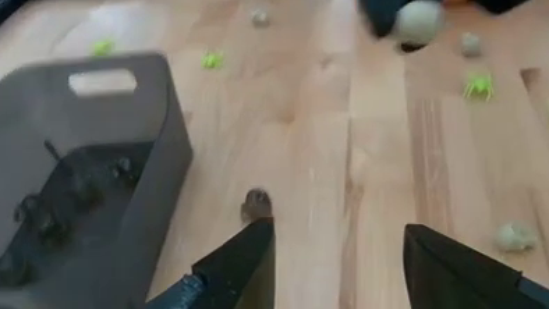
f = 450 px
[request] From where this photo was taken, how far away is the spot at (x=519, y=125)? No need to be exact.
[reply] 327mm
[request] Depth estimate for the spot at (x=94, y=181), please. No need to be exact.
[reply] 366mm
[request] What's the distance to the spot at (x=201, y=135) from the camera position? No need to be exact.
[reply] 391mm
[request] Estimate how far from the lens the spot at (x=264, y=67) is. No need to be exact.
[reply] 447mm
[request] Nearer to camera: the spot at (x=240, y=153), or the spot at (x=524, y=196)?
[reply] The spot at (x=524, y=196)
